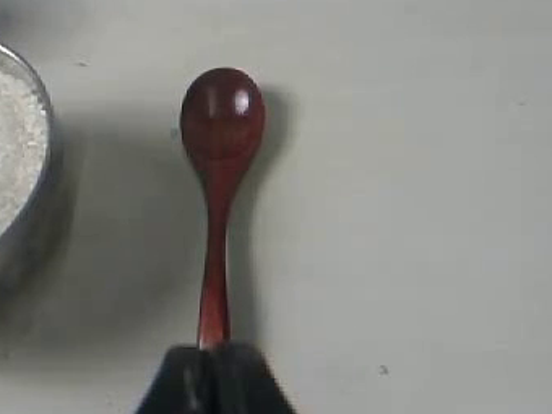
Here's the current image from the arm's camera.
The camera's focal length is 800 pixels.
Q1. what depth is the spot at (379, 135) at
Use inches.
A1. Approx. 14.7 inches

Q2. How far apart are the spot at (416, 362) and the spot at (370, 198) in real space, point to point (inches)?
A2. Approx. 3.0 inches

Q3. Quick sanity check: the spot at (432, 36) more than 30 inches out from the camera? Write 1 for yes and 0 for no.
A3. 0

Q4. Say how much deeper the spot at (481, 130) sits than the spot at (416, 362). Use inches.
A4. Approx. 2.2 inches

